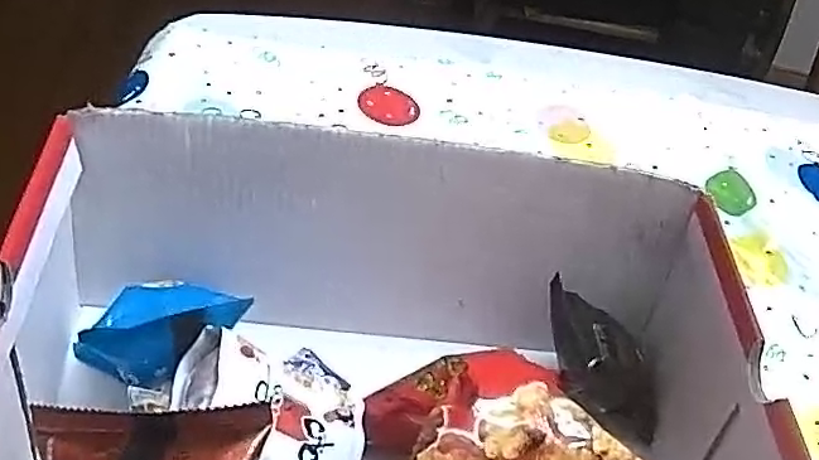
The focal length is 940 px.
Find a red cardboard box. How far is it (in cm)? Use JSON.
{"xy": [765, 422], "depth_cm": 31.3}
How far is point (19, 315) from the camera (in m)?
0.31
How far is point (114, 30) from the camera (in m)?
2.04
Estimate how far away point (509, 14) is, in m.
2.10
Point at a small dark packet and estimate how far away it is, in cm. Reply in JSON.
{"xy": [601, 359], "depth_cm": 39.0}
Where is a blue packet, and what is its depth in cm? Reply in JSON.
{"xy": [159, 334], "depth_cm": 35.3}
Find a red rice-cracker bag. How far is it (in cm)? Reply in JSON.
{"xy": [519, 454], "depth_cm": 33.4}
